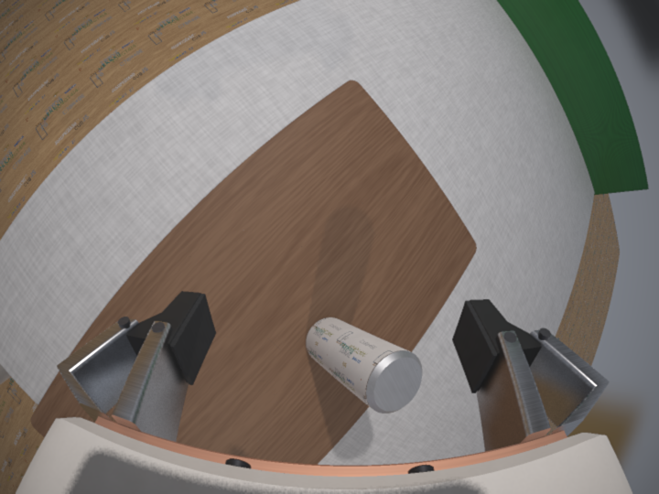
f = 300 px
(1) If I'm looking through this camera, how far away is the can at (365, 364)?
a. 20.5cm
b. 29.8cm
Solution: a
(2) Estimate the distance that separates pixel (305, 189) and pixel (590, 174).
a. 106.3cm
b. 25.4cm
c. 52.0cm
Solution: a
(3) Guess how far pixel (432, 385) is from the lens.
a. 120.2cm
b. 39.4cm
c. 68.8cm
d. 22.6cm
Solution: b
